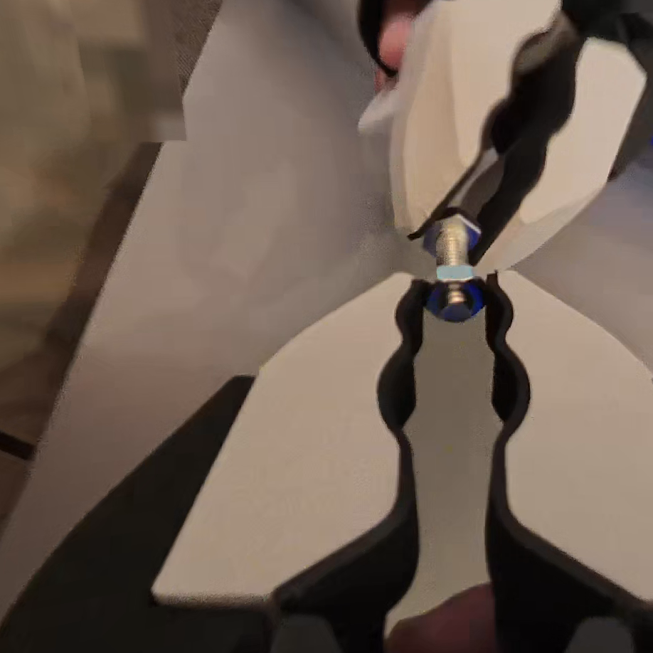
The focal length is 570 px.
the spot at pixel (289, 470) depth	8 cm
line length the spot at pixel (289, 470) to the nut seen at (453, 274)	7 cm
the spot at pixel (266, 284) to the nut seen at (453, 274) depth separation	14 cm
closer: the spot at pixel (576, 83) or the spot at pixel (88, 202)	the spot at pixel (576, 83)
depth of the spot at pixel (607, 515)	7 cm
